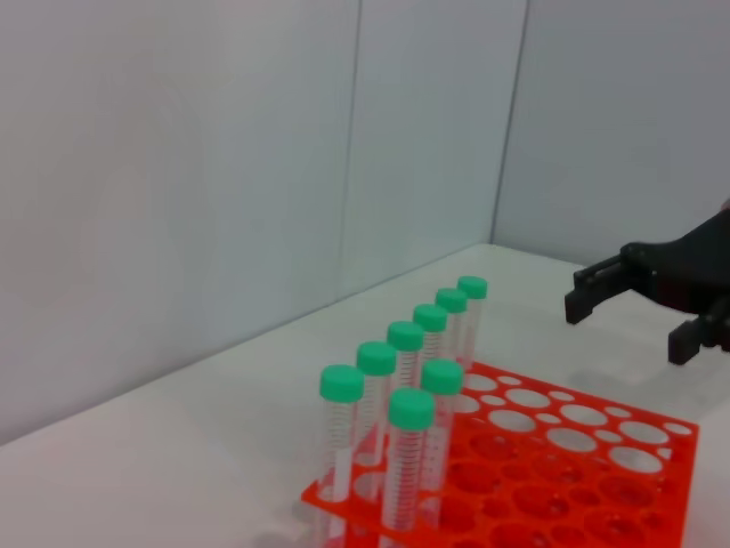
### Depth of the tubes at column 411, row 451 from the viewer? (in centimetres) Don't use digits.
Thirty-two centimetres.

### With pixel column 226, row 25 as zero, what's the depth of pixel column 638, row 136? (in centimetres) Don't use digits.
Thirty-seven centimetres.

### From the camera's point of view, is the rack at column 570, row 497 more than 67 centimetres away? Yes or no?
No.

### Give me the range from the camera to pixel column 432, row 215. (in centimetres) Don't use digits.
Eighty-six centimetres.

### Find the depth of pixel column 673, row 522. (in centimetres) Don't use digits.
Thirty-six centimetres.

